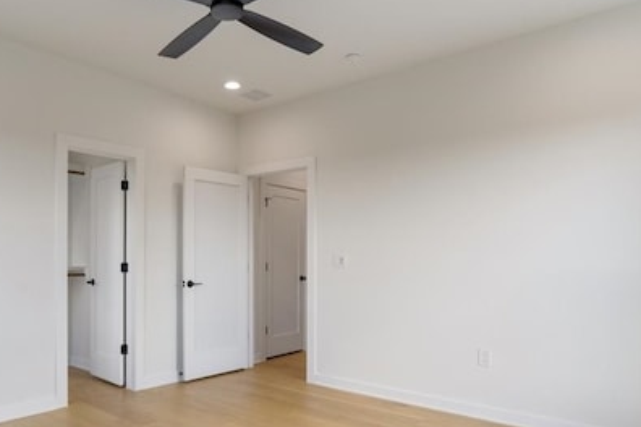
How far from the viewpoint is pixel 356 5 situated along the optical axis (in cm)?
321

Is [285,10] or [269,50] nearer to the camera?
[285,10]

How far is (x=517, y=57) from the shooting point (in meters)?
3.73

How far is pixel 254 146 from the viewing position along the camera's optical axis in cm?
518

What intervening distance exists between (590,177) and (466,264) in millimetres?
969

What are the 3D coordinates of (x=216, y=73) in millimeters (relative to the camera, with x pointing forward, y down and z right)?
(4164, -1196, -919)

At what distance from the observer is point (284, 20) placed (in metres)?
3.33

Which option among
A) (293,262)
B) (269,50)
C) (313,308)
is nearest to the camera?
(269,50)

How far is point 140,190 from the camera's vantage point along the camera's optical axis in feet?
13.9

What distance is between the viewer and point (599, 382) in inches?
127

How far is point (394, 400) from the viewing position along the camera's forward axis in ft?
13.1

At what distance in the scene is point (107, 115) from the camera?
4.01 m

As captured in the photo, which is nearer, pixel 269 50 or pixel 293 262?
pixel 269 50

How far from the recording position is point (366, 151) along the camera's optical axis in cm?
440

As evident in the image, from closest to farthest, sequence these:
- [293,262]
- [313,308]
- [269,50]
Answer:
[269,50]
[313,308]
[293,262]

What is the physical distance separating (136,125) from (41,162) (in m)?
0.98

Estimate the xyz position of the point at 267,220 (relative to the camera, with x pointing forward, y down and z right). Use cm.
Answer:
(581, 10, -66)

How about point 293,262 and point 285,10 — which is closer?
point 285,10

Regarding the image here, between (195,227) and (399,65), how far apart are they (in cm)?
233

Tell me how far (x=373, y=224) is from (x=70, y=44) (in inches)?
111

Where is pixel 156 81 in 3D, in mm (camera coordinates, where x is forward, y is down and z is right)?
(4301, -1188, -1504)

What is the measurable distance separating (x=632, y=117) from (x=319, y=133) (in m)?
2.40

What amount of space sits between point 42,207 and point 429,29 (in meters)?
3.13
